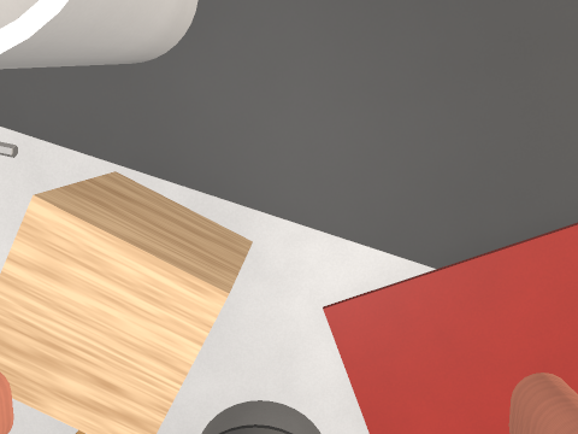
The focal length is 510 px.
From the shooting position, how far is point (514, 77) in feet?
0.528

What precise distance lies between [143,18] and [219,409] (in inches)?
5.40

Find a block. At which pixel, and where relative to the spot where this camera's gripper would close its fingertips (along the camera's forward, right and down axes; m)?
[106,303], offset (0.017, -0.038, -0.019)

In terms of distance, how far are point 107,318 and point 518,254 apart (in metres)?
0.129

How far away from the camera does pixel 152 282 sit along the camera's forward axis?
124 mm

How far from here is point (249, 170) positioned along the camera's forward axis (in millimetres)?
170

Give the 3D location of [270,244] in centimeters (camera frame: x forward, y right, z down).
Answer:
(17.4, -0.6, 0.9)

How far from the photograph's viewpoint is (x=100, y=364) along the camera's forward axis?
0.422ft

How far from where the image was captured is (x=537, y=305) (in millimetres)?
173

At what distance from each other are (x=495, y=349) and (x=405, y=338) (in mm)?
31

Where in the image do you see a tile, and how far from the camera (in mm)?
(506, 333), 175 mm

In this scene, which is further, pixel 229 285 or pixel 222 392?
pixel 222 392

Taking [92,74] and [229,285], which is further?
[92,74]

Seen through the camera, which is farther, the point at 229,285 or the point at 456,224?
the point at 456,224

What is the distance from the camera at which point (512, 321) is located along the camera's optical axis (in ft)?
0.571

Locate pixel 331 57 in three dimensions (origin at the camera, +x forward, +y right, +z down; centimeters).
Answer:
(16.2, 1.4, -5.1)

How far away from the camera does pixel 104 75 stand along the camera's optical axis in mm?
166

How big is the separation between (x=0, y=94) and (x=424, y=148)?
0.462 feet

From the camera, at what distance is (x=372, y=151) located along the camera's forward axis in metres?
0.167
